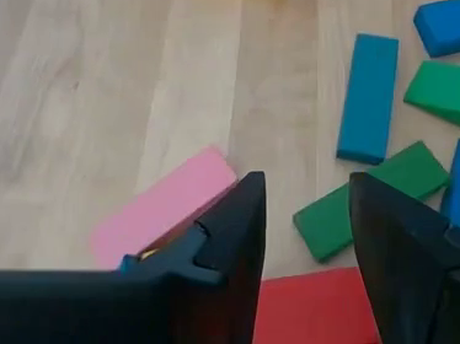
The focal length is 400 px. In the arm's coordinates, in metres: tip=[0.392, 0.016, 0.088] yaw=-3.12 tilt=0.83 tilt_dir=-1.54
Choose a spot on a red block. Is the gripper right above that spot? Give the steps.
Red block: at (316, 308)
Going straight down, the gripper lands at: (294, 255)
Offset right in the picture ≈ 0.008 m
Offset up in the picture ≈ -0.025 m
Picture right, in the arm's axes = (cos(yaw), sin(yaw)) = (cos(-3.12), sin(-3.12)) = (-1.000, -0.022)
Picture up, in the arm's axes = (-sin(yaw), cos(yaw)) = (0.022, -1.000)
Move = offset right * picture right + offset up * picture up = 0.008 * (-1.000, -0.022) + (-0.025) * (0.022, -1.000) = (-0.009, 0.025) m
New position = tip + move = (0.392, 0.016) + (-0.009, 0.025) = (0.383, 0.041) m
Distance to move = sqrt((-0.009)^2 + 0.025^2) = 0.027 m
Lined up (within 0.02 m)? 0.027 >= 0.02, so no
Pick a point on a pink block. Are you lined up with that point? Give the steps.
Pink block: at (161, 209)
Going straight down, the gripper lands at: (294, 255)
Offset right in the picture ≈ -0.062 m
Offset up in the picture ≈ 0.018 m
Picture right, in the arm's axes = (cos(yaw), sin(yaw)) = (cos(-3.12), sin(-3.12)) = (-1.000, -0.022)
Picture up, in the arm's axes = (-sin(yaw), cos(yaw)) = (0.022, -1.000)
Move = offset right * picture right + offset up * picture up = -0.062 * (-1.000, -0.022) + 0.018 * (0.022, -1.000) = (0.062, -0.017) m
New position = tip + move = (0.392, 0.016) + (0.062, -0.017) = (0.454, -0.001) m
Distance to move = sqrt(0.062^2 + (-0.017)^2) = 0.064 m
Lined up (within 0.02 m)? 0.064 >= 0.02, so no
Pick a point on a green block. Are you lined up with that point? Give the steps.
Green block: at (327, 225)
Going straight down, the gripper lands at: (294, 255)
Offset right in the picture ≈ 0.015 m
Offset up in the picture ≈ 0.011 m
Picture right, in the arm's axes = (cos(yaw), sin(yaw)) = (cos(-3.12), sin(-3.12)) = (-1.000, -0.022)
Picture up, in the arm's axes = (-sin(yaw), cos(yaw)) = (0.022, -1.000)
Move = offset right * picture right + offset up * picture up = 0.015 * (-1.000, -0.022) + 0.011 * (0.022, -1.000) = (-0.015, -0.011) m
New position = tip + move = (0.392, 0.016) + (-0.015, -0.011) = (0.377, 0.005) m
Distance to move = sqrt((-0.015)^2 + (-0.011)^2) = 0.019 m
Lined up (within 0.02 m)? 0.019 < 0.02, so yes
